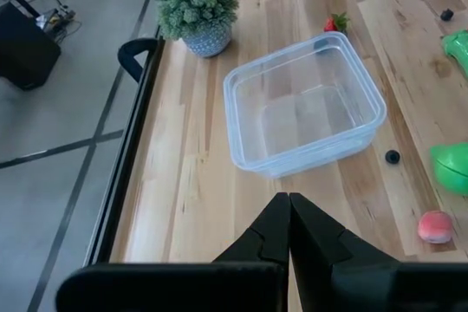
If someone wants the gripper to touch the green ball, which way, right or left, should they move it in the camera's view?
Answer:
right
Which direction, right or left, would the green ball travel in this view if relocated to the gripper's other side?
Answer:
left
